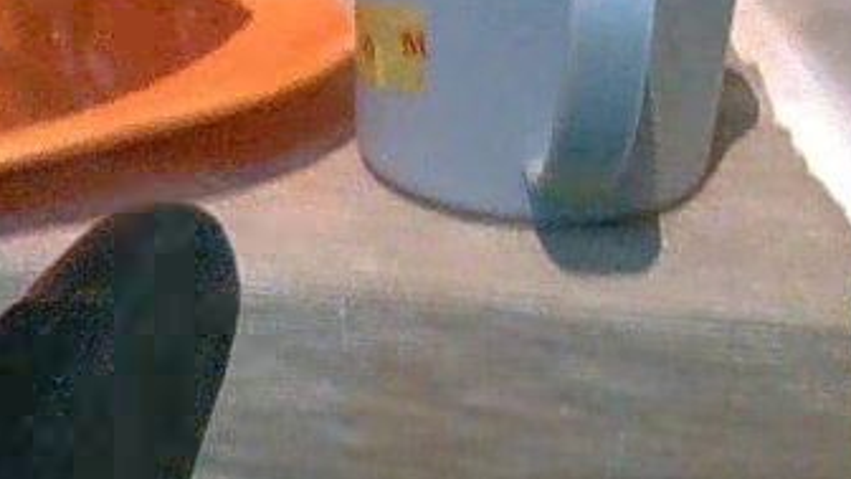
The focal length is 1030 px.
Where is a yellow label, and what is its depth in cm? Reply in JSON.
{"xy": [391, 36], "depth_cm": 19.2}
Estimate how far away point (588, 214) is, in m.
0.19
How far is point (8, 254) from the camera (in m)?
0.18
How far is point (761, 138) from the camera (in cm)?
23.9
